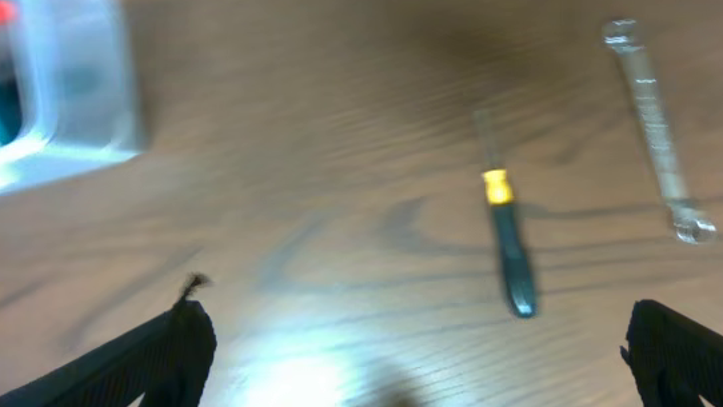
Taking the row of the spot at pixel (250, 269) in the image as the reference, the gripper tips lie below it.
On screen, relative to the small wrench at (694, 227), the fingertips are lower.
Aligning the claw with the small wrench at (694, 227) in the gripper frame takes 192 mm to the right and 84 mm down.
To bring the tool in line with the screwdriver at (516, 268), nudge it right.
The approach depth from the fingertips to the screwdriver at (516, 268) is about 162 mm.
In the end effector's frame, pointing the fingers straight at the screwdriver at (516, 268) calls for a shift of 65 mm to the right and 101 mm down.
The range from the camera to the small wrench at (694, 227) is 299 mm.
